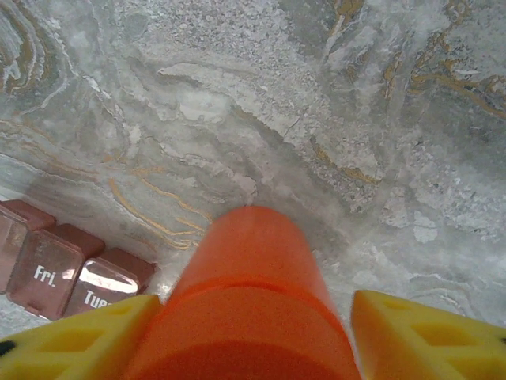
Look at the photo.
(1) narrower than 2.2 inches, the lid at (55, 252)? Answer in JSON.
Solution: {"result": true}
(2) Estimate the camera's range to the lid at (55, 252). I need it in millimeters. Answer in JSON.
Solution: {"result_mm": 141}
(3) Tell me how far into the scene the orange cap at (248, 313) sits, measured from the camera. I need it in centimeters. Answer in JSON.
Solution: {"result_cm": 6.0}
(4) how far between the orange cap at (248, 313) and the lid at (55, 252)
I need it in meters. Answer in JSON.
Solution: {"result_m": 0.121}
